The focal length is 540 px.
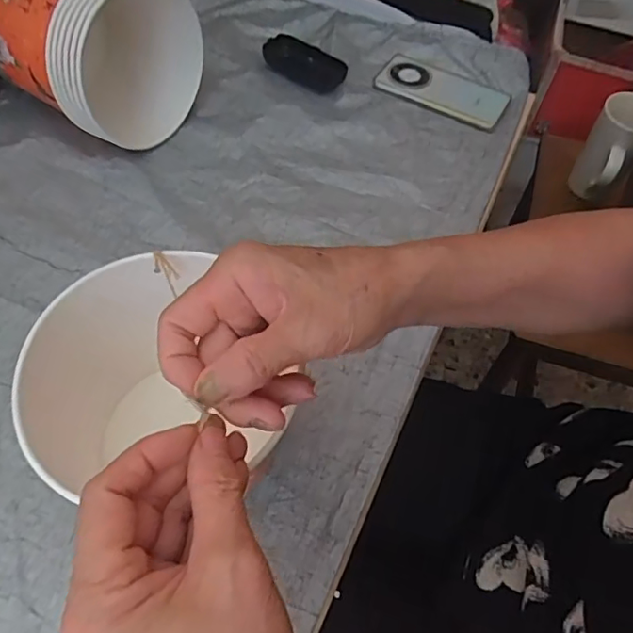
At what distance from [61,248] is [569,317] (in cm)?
44.0

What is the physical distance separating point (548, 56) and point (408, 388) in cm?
97.0

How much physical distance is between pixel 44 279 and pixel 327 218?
273 millimetres

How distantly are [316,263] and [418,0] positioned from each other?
981 mm

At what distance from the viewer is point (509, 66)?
70.2cm

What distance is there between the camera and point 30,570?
0.374 m

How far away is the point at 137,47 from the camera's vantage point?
1.887 ft

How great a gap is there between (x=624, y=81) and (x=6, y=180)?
114.8 centimetres

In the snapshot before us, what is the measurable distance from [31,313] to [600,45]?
1.626 m

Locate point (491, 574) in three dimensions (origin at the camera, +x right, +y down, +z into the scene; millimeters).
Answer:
(122, 180, 383)

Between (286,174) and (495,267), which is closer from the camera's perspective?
(495,267)

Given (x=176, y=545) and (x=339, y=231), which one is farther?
(x=339, y=231)

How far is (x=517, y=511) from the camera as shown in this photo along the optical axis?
40.9 centimetres

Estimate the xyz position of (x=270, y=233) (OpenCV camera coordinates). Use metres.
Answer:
(-0.046, -0.084, 0.541)

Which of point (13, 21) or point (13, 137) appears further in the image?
point (13, 137)

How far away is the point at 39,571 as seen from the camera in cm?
37.4

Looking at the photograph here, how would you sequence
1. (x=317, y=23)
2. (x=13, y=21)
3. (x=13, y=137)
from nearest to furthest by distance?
1. (x=13, y=21)
2. (x=13, y=137)
3. (x=317, y=23)

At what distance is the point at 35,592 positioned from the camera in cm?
36.8

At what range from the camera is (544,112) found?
3.946ft

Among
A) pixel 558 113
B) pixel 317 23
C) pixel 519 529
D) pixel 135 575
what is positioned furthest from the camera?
pixel 558 113

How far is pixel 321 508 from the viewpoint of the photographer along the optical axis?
1.336ft

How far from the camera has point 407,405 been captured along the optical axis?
0.452 metres

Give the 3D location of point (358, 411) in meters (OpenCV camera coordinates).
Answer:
(0.035, 0.078, 0.451)
